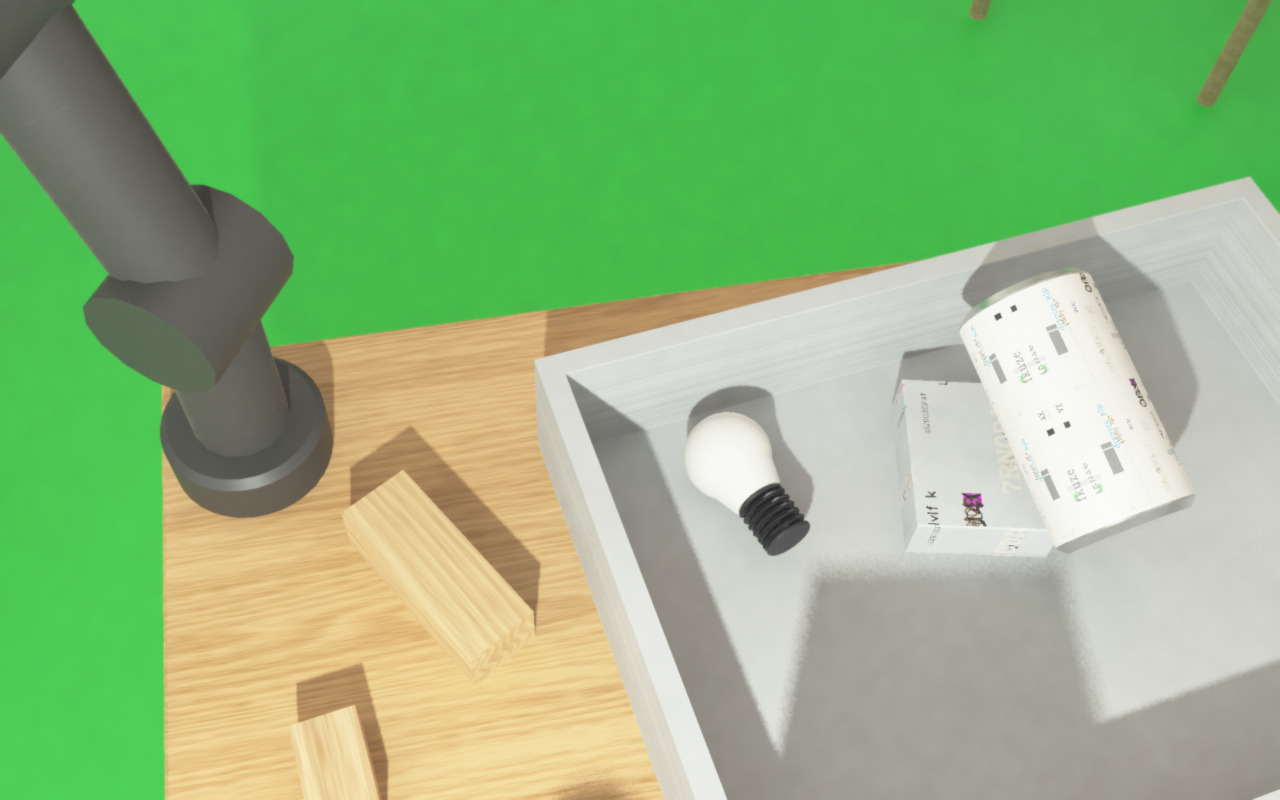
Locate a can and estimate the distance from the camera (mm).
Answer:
(1074, 410), 594 mm

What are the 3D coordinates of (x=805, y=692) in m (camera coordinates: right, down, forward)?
(0.077, 0.136, 0.617)

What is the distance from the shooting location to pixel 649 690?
0.554m

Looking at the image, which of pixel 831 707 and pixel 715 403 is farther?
pixel 715 403

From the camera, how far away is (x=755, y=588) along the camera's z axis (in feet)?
2.117

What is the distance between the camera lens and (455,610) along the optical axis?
60.2 centimetres

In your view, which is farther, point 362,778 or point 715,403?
point 715,403

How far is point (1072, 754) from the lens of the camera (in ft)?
1.991

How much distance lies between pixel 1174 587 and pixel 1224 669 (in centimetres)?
4.5

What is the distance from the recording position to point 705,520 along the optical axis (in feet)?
2.181

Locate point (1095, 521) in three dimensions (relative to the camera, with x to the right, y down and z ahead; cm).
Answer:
(20.2, 5.4, 58.7)

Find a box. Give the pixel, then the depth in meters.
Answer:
(961, 475), 0.652 meters

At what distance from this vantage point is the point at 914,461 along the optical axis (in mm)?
655

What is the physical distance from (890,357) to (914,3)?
1.603 m

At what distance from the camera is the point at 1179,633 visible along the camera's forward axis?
0.642 m

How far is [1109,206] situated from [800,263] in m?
0.478

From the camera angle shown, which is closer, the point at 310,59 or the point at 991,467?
the point at 991,467

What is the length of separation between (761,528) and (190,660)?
0.901ft

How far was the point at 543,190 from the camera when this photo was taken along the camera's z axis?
74.98 inches
